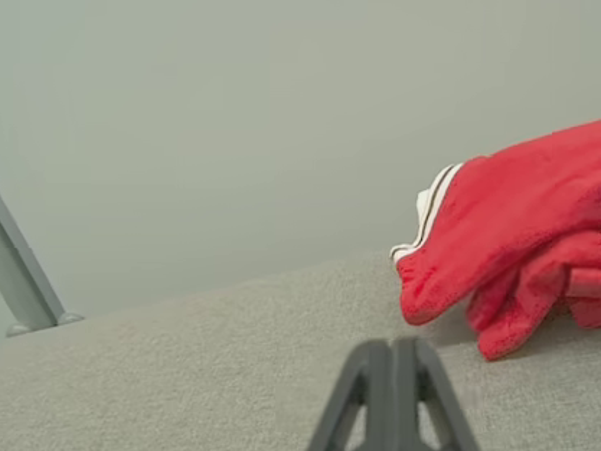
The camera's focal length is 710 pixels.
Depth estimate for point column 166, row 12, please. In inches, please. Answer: 28.9 inches.
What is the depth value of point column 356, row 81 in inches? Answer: 28.5 inches.
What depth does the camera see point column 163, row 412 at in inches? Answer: 14.4 inches.
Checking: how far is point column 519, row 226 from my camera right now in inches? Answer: 12.5 inches.
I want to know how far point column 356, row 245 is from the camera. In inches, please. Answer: 31.3 inches.
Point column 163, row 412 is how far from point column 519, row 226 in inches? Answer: 7.9 inches.
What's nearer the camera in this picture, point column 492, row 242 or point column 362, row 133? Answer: Point column 492, row 242.
